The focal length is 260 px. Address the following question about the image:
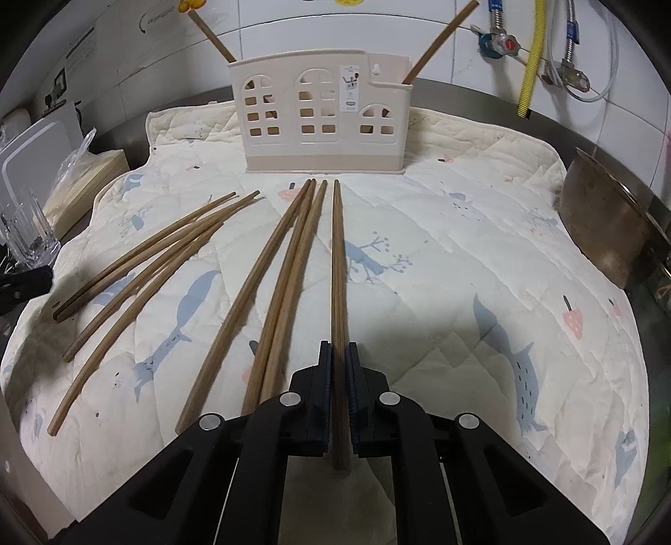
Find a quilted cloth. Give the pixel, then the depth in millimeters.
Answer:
(440, 260), 175 millimeters

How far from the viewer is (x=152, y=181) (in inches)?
11.85

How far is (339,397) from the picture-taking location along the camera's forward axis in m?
0.111

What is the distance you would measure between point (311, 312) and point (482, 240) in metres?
0.154

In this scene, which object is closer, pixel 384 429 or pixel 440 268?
pixel 384 429

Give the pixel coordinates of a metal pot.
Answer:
[607, 226]

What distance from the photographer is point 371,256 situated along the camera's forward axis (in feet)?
0.586

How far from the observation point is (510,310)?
0.142 metres

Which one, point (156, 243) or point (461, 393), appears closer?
point (461, 393)

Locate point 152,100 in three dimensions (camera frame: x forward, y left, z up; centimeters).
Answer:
(32.5, 37.7, 38.1)

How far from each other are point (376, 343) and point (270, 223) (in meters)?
0.136

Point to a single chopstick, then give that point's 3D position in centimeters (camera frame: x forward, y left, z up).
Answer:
(337, 260), at (17.1, -0.2, 1.6)

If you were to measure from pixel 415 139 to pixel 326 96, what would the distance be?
164 millimetres

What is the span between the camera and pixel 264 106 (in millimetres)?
219

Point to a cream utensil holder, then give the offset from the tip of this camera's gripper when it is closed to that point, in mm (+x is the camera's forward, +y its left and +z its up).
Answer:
[323, 125], offset (104, 13, 203)

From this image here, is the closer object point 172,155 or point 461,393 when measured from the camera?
point 461,393

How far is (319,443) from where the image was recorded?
0.064 m

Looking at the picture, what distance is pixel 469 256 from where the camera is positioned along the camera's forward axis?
178 millimetres

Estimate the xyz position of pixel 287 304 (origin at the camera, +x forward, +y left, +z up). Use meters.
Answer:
(0.148, 0.027, -0.011)

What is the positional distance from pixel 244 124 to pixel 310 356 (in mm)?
261

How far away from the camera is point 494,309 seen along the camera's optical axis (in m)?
0.144
